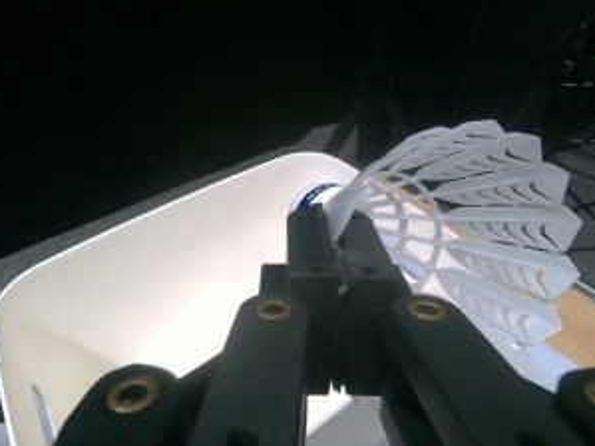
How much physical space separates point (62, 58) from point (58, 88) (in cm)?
7.5

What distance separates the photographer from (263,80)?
136.0 cm

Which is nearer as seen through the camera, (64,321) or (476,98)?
(64,321)

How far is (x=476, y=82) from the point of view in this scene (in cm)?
133.9

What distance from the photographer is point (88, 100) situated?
3.597ft

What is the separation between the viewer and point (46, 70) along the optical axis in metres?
1.004

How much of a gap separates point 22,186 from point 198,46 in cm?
60.3

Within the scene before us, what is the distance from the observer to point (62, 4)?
3.123 ft

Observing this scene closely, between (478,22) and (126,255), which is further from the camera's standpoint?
(478,22)

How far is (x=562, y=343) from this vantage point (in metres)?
0.404

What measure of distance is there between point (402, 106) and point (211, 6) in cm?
73.3

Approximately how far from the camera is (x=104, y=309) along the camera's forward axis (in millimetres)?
311

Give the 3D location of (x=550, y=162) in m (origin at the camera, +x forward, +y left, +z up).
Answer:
(1.634, -0.939, 0.227)

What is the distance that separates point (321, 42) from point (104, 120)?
0.717 metres

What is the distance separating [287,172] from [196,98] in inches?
40.05

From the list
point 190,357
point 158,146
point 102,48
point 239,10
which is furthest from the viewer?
point 158,146

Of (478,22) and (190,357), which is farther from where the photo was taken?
(478,22)

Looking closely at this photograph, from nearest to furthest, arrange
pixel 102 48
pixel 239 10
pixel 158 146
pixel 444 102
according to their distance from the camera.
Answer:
pixel 102 48
pixel 239 10
pixel 158 146
pixel 444 102

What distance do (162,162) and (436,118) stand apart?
3.037 ft

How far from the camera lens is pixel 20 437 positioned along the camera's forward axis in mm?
193

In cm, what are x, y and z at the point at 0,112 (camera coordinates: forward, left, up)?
(99.8, 70.8, 26.4)

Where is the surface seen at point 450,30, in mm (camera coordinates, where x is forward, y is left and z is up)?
(1277, -450, 565)

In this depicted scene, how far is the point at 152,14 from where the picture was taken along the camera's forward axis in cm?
106.8
